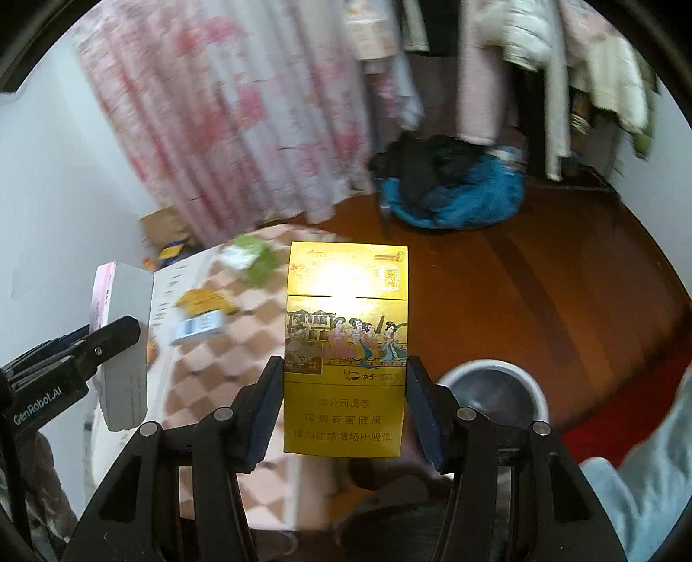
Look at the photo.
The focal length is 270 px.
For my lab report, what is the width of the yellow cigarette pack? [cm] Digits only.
5
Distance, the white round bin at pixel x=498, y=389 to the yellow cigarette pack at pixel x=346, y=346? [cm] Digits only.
56
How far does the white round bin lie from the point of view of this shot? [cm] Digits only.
50
